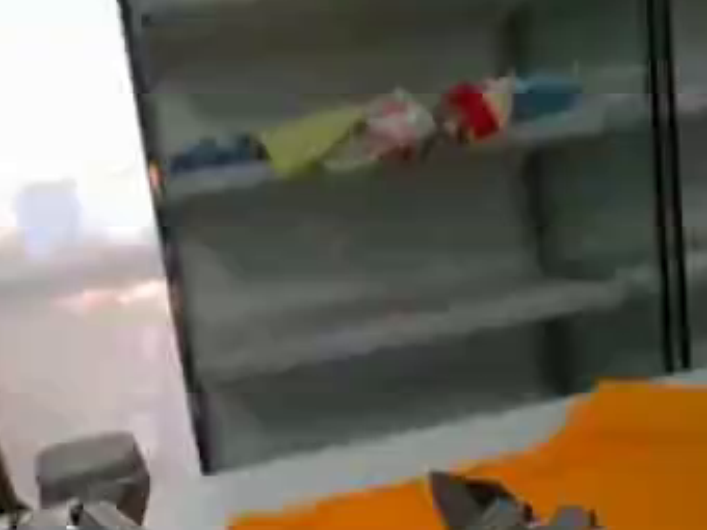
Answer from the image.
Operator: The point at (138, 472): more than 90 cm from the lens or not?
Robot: Yes.
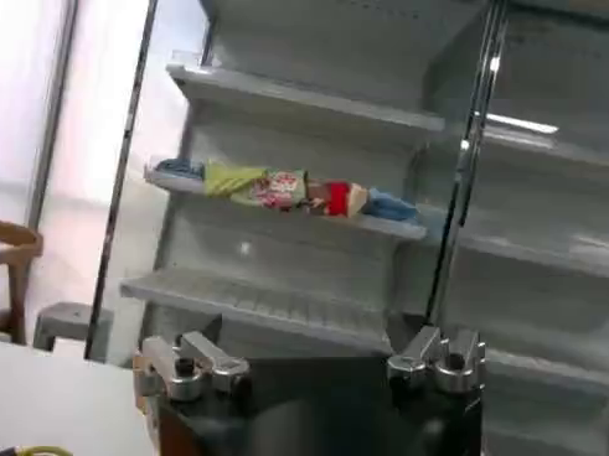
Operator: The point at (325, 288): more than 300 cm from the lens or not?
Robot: No.
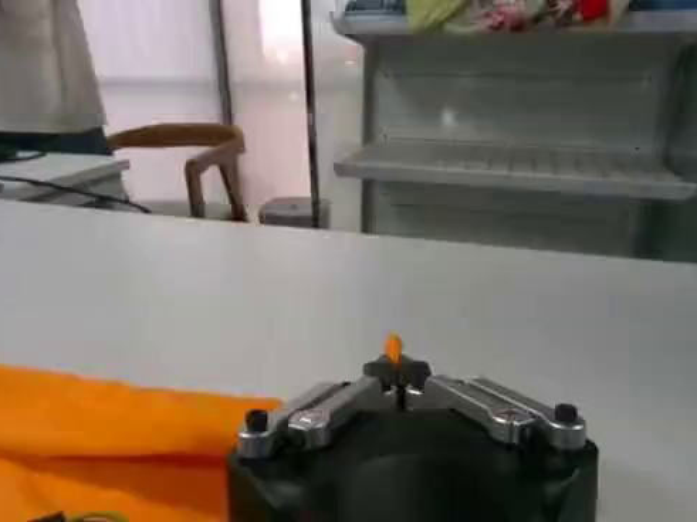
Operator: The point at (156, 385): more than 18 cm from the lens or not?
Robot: Yes.
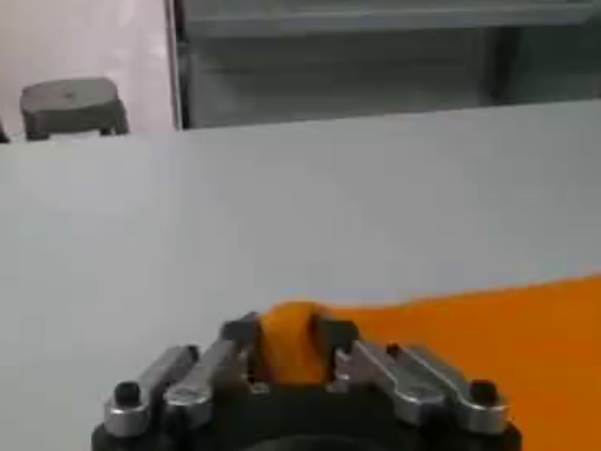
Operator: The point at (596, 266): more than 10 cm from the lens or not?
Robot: Yes.
